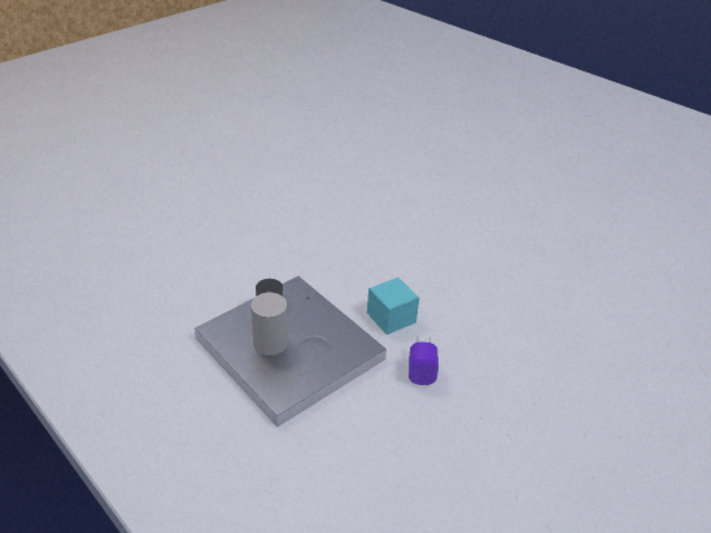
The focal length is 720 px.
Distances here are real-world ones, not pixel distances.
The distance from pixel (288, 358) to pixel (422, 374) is 0.131 m.
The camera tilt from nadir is 51°.
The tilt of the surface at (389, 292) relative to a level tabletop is 0°.
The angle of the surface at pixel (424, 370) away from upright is 1°.
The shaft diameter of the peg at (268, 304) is 0.035 m.
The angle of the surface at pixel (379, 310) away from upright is 1°.
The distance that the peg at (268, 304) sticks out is 0.053 m.
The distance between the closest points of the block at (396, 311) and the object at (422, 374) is 0.035 m.
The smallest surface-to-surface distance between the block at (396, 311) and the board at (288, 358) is 0.024 m.
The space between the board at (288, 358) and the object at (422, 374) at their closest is 0.023 m.
